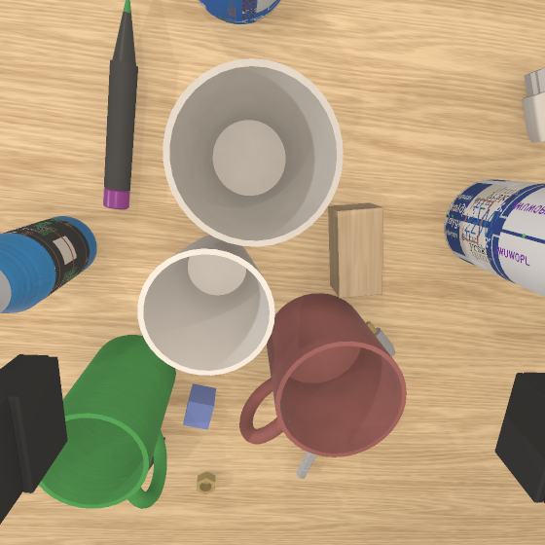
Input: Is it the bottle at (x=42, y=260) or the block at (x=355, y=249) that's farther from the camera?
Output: the block
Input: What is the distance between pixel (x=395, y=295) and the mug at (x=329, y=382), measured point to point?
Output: Somewhere around 9.2 centimeters.
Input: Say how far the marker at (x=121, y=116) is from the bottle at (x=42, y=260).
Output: Close to 10.6 centimeters.
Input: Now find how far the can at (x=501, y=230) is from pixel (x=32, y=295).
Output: Just about 27.2 centimeters.
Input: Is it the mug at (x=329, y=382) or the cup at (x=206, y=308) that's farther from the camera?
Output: The mug is further away.
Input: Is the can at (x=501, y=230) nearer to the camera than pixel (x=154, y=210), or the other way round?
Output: I'd say the can at (x=501, y=230).
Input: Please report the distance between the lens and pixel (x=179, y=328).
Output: Approximately 24.2 centimeters.
